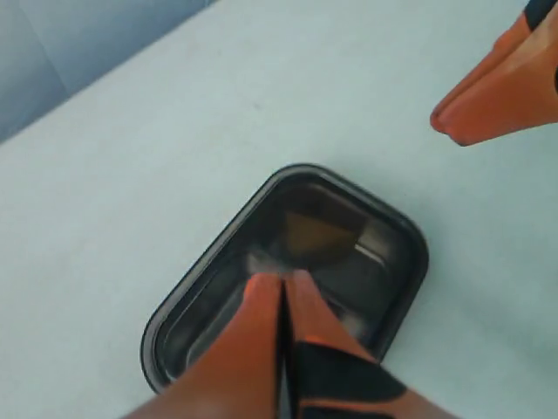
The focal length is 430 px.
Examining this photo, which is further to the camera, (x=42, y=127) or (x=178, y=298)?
(x=42, y=127)

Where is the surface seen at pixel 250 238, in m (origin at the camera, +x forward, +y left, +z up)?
(0.382, 0.024, -0.044)

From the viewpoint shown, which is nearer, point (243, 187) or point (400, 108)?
point (243, 187)

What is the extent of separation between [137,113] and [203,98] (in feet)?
0.277

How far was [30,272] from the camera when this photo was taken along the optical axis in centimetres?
41.7

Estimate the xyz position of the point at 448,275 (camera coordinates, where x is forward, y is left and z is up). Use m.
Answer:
(0.425, -0.168, -0.084)

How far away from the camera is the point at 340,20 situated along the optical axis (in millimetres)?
652

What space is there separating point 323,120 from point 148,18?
0.285 m

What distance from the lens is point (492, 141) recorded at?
522mm

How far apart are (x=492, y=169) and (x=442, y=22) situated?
0.910 ft

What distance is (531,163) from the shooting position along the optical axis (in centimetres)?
50.4

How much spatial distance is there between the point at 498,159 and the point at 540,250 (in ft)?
0.386

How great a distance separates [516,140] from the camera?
523mm

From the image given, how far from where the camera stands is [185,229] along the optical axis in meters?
0.447

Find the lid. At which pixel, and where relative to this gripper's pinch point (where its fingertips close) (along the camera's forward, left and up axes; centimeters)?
[401, 253], offset (27.4, -11.1, -2.6)

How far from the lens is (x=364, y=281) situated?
40.2 centimetres

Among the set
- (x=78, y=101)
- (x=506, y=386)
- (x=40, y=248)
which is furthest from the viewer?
(x=78, y=101)

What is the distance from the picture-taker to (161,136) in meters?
0.517
